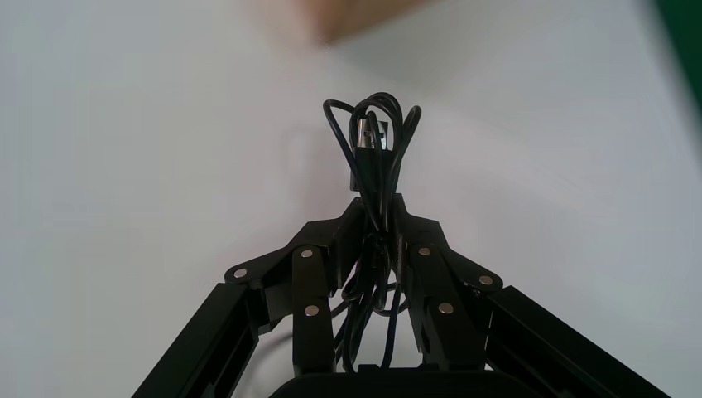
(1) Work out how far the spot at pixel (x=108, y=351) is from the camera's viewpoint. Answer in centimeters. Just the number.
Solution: 17.4
